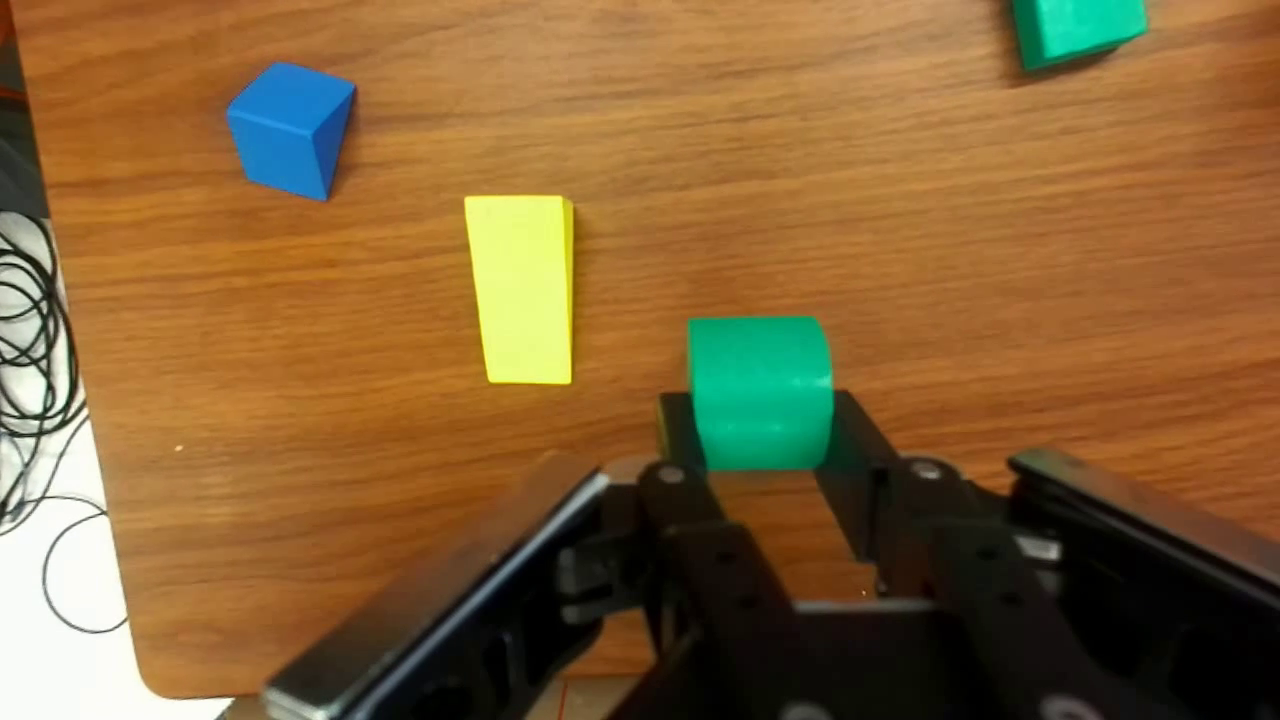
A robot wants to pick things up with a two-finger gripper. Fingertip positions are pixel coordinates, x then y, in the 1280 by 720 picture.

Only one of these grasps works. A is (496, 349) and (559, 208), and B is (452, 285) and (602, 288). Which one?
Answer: B

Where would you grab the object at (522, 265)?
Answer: [[451, 281], [603, 290]]

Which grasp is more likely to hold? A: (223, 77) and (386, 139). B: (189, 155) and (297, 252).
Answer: A

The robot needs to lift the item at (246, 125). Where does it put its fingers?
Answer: [[188, 117], [405, 165]]

